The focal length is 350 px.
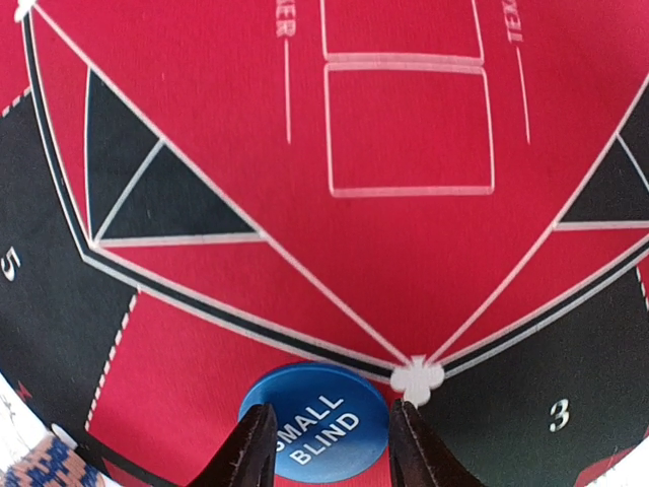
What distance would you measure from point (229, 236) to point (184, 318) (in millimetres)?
29

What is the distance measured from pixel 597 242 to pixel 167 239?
0.439 ft

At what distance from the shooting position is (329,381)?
9.4cm

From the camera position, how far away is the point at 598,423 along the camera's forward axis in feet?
0.33

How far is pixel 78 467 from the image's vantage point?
103 millimetres

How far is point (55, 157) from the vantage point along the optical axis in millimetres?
90

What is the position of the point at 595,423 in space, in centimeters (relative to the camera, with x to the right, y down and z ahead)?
(11.2, 7.5, 9.9)

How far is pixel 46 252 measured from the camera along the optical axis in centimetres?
9.5

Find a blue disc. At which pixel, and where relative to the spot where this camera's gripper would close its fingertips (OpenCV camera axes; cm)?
[316, 426], offset (-0.4, 0.4, 0.3)

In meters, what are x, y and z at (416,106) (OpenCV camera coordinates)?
(0.024, -0.036, 0.085)

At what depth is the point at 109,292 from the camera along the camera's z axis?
9.6 cm

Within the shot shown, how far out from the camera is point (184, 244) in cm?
9.2

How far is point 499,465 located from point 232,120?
15.0 cm

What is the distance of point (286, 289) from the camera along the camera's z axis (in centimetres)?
9.3

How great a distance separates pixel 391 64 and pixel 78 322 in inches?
5.12
